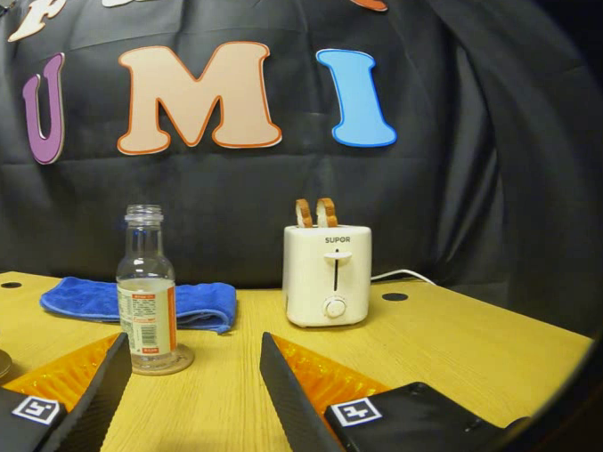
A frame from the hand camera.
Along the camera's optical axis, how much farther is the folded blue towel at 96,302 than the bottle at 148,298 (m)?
0.121
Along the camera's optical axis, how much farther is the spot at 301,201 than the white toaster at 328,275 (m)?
0.092
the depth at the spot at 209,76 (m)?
0.545
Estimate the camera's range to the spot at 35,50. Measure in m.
0.432
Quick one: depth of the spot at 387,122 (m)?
0.614
